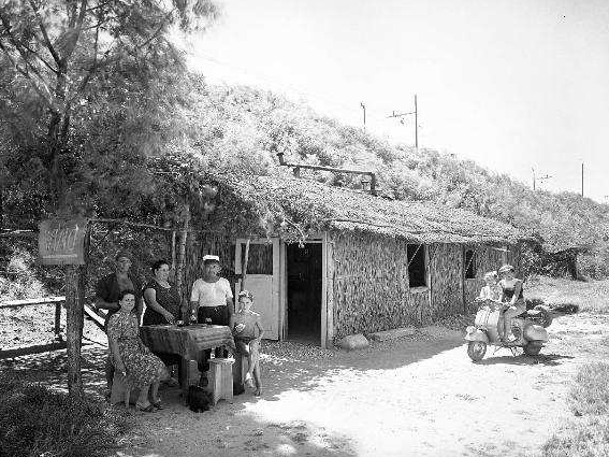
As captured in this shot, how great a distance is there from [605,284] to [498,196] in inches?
406

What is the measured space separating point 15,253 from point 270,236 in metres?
5.72

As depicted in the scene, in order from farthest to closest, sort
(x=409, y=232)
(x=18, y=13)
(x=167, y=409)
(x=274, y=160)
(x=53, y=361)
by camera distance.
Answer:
(x=274, y=160)
(x=409, y=232)
(x=53, y=361)
(x=167, y=409)
(x=18, y=13)

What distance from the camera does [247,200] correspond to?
896 cm

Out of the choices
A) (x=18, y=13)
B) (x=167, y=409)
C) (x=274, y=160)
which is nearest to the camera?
(x=18, y=13)

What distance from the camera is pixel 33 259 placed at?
11216mm

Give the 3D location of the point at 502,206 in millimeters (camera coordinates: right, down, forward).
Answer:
(10655, -1159, 28143)

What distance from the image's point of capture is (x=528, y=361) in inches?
338

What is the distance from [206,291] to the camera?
703 cm

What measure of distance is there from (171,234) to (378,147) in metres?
31.6

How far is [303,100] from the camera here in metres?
45.2

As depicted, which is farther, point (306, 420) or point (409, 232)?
point (409, 232)

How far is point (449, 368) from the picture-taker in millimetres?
8411

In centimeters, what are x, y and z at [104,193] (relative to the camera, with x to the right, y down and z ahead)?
(-252, -45, 657)

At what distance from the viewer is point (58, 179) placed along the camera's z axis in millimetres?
5972

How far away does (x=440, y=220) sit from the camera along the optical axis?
14.6 m

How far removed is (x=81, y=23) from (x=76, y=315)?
10.3 feet

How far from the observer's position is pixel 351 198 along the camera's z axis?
12.8 m

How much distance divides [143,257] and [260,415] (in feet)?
17.3

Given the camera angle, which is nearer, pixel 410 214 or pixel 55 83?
pixel 55 83

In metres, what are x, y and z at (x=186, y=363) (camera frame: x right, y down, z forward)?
(-1.49, 1.70, 6.55)

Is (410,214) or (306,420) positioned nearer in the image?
(306,420)

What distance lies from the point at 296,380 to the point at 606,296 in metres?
16.0
